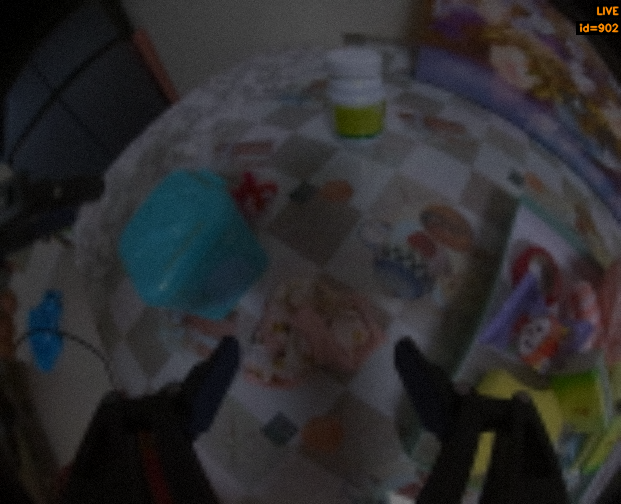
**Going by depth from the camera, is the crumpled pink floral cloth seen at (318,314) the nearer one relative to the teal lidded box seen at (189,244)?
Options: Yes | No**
No

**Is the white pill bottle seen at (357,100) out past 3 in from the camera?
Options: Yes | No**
Yes

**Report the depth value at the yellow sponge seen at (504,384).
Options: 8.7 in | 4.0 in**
4.0 in

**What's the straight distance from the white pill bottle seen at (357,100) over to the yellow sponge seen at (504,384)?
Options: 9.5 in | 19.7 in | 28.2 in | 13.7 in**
9.5 in

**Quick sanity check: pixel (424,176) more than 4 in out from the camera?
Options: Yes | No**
Yes

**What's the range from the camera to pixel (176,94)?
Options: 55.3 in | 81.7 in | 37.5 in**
37.5 in

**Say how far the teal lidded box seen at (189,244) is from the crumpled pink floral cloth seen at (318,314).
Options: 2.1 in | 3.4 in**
3.4 in

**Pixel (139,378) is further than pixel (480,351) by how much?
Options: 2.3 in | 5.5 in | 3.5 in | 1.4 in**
1.4 in

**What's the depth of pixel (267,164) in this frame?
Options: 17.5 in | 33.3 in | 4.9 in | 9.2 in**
9.2 in

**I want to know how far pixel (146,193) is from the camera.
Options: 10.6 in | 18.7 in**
10.6 in

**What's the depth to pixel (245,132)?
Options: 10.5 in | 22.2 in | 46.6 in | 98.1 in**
10.5 in

